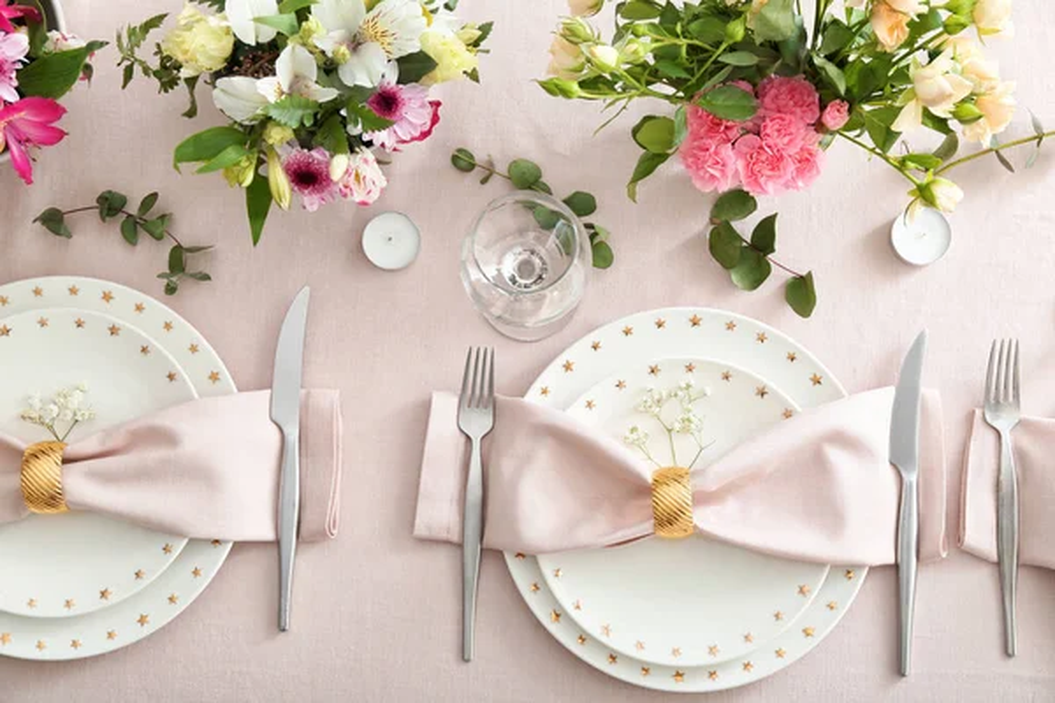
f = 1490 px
Measured from the camera, the silver knife @ column 289, row 445 is 101.1 cm away.
The baby's breath sprig @ column 58, row 412 sits 102.1 cm from the camera.
In this image, the depth of the silver fork @ column 1006, row 477 is roughly 100.5 cm.
The camera sees the gold star patterned plate @ column 718, row 350 at a depth of 101.9 cm.
From the look of it, pixel column 869, row 477 is 99.3 cm from the camera.
The depth of pixel column 883, row 406 is 100.1 cm.
The depth at the pink cloth napkin @ column 732, row 494 is 99.3 cm.
